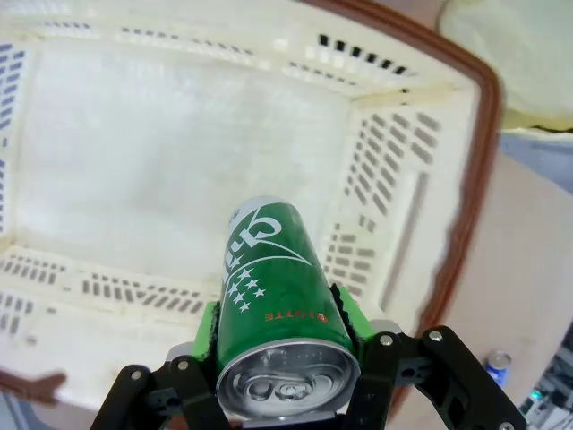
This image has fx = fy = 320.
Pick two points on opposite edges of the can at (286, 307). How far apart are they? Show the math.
True size ≈ 4.5 cm
Endpoints: (221, 307), (336, 307)
Apparent size = 336 − 221 = 115 px
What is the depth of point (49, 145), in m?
0.276
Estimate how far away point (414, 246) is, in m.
0.201
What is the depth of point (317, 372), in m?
0.102
